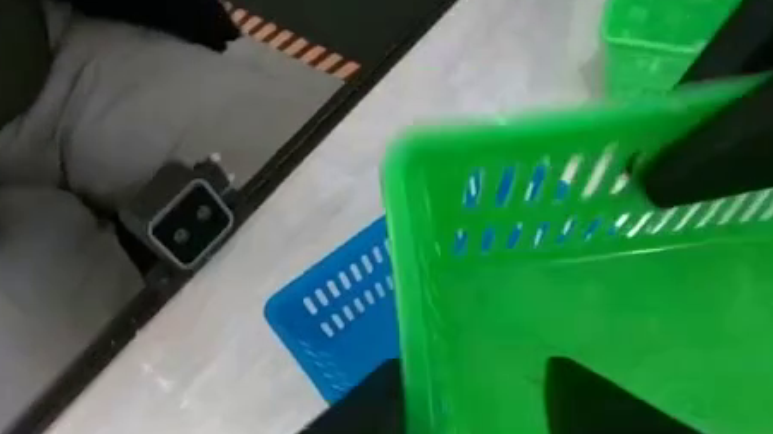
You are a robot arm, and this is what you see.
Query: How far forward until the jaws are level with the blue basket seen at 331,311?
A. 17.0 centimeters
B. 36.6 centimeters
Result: A.
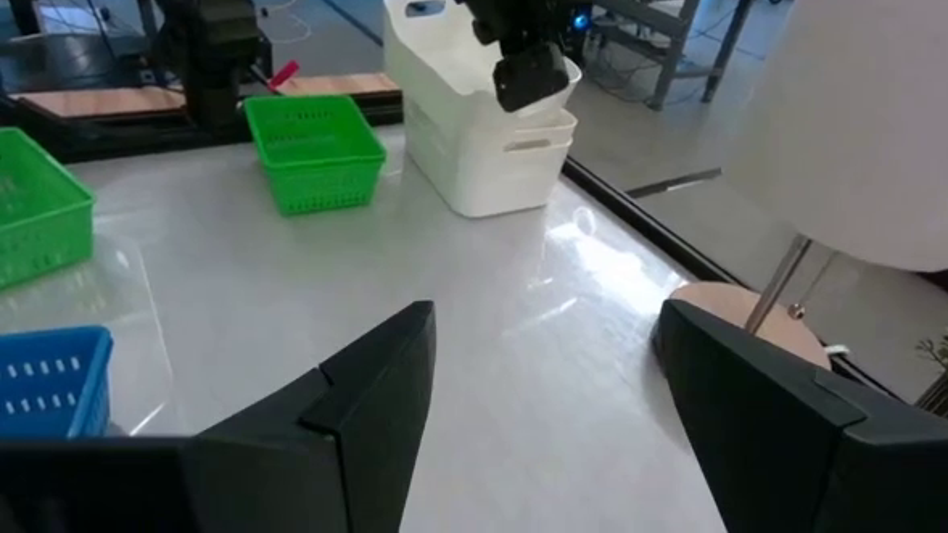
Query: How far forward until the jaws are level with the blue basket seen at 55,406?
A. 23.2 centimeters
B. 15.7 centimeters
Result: B.
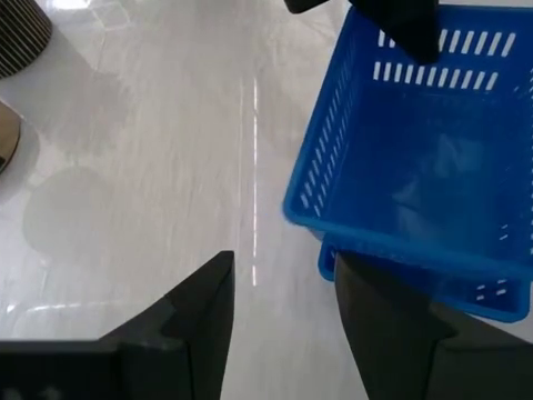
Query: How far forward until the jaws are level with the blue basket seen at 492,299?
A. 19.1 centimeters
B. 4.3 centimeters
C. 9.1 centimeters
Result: C.
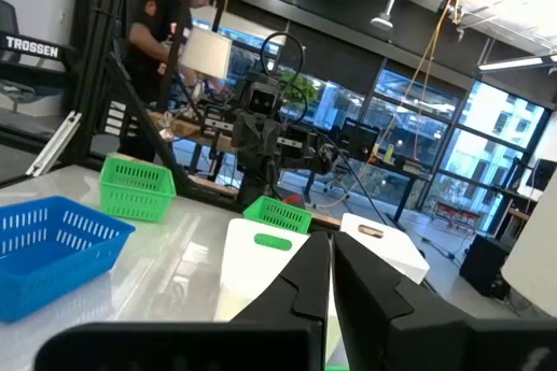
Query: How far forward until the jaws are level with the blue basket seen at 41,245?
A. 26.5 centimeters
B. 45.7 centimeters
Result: A.
